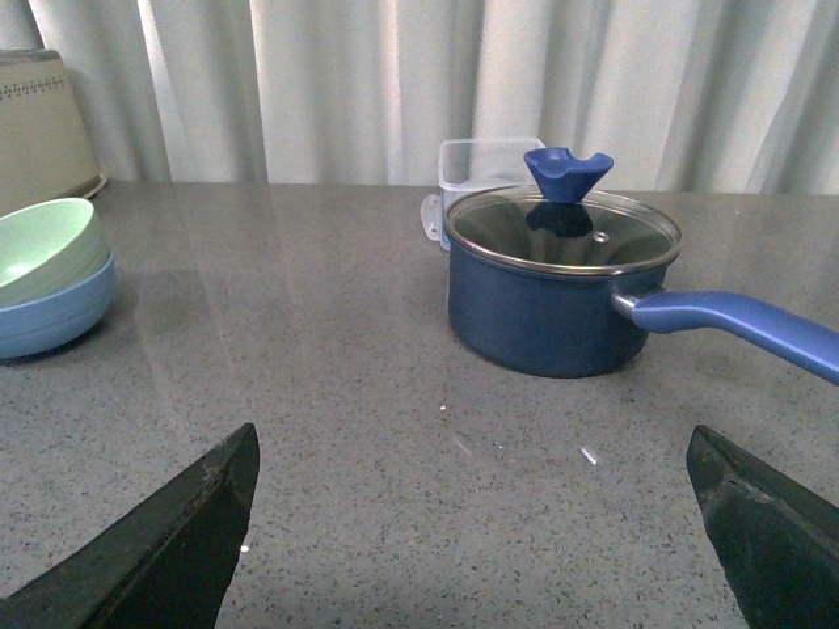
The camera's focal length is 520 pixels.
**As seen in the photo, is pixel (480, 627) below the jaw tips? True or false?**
True.

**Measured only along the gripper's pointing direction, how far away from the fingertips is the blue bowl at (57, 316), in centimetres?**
~24.4 cm.

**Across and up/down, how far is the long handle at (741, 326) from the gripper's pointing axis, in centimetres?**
15.4 cm right; 6.4 cm down.

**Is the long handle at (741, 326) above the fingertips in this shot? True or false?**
True.

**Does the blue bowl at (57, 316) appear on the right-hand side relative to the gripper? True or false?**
False.

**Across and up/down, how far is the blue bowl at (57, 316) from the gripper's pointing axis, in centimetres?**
26.8 cm left; 11.2 cm down.

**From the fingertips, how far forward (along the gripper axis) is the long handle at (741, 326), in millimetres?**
~150 mm.

